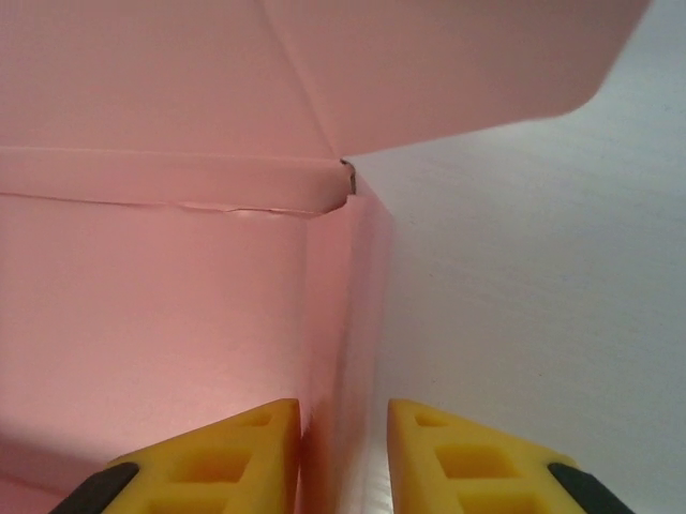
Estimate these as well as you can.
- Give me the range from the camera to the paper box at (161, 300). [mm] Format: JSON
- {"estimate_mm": 126}
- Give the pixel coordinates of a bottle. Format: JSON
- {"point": null}
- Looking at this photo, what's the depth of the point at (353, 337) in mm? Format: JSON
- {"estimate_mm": 104}
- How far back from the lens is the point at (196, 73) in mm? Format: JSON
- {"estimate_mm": 124}
